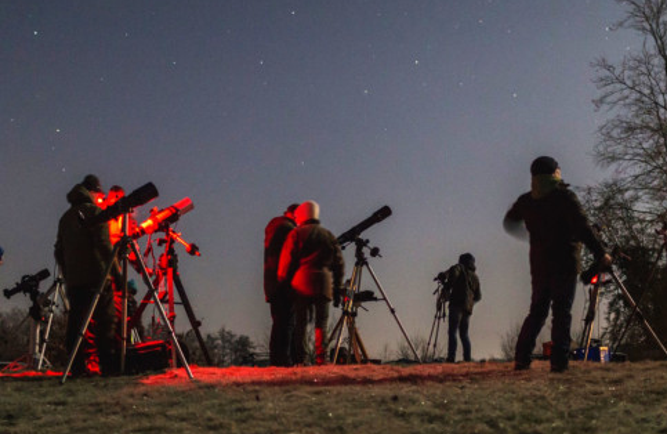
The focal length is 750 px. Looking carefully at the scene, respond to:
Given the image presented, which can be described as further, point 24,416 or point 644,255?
point 644,255

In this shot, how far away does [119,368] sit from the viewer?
802cm

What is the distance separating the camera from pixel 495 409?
5.13 m

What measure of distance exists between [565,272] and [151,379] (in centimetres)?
433

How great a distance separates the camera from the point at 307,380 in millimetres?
7089

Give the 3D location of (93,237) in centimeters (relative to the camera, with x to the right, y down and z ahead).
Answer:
(-262, 22, 809)

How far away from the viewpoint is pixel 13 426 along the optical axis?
17.7 feet

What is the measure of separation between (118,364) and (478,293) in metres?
8.12

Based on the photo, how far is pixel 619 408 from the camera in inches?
205

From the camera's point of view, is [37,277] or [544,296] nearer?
[544,296]

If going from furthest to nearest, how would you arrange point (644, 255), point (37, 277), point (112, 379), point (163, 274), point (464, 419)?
point (644, 255) → point (37, 277) → point (163, 274) → point (112, 379) → point (464, 419)

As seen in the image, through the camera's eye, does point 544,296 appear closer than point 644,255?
Yes

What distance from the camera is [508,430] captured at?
15.2ft

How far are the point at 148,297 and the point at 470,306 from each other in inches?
260

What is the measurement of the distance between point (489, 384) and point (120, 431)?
3.14 m

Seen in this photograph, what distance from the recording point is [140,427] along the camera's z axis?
16.5ft

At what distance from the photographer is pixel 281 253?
10529 millimetres

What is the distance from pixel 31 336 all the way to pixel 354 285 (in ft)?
16.9

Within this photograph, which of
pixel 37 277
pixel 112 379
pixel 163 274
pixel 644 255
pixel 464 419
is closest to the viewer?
pixel 464 419

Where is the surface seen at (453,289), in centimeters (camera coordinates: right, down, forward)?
(224, 135, 1397)

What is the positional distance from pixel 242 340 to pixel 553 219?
23464 millimetres

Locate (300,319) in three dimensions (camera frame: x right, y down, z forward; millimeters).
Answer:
(-447, 1385, 10042)

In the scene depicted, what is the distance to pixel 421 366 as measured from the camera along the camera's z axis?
900 cm
